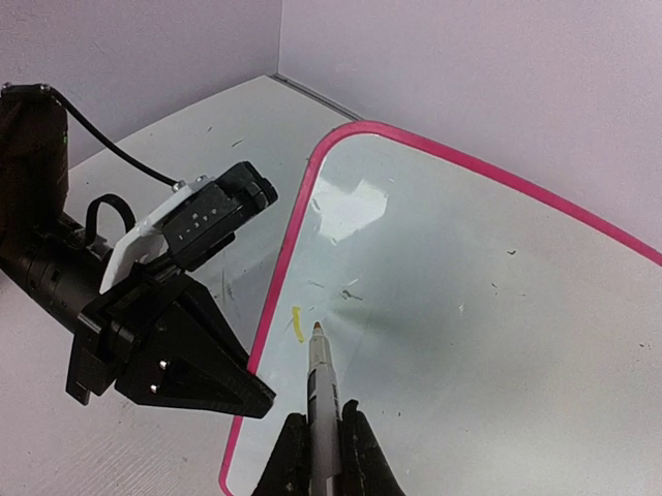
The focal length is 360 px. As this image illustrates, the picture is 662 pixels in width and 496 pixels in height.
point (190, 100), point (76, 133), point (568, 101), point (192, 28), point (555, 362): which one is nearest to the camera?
point (555, 362)

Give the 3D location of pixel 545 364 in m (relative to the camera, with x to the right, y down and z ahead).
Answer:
(0.116, 0.061, 0.155)

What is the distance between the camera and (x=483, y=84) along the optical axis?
0.439 metres

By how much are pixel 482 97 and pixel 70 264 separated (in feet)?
1.717

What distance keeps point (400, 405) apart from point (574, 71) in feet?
1.442

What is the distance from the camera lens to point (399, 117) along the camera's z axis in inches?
23.01

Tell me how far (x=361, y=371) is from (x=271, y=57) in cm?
71.9

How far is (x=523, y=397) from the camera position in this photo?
0.162 m

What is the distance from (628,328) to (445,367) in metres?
0.106

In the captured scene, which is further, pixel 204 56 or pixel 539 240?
pixel 204 56

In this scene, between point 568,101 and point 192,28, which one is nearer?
point 568,101

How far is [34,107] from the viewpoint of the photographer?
0.423ft

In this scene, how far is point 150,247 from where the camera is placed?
0.172m

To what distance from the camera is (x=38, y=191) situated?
13.8 centimetres

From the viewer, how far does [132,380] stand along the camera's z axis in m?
0.169

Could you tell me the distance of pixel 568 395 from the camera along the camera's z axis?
0.156 meters

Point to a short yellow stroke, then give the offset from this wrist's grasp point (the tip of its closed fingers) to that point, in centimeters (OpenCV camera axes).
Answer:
(298, 324), offset (-1.5, -1.2, 8.4)

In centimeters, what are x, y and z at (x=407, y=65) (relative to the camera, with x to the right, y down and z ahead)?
(13.4, -29.4, 51.1)

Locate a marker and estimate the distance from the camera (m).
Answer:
(320,377), 0.111 m
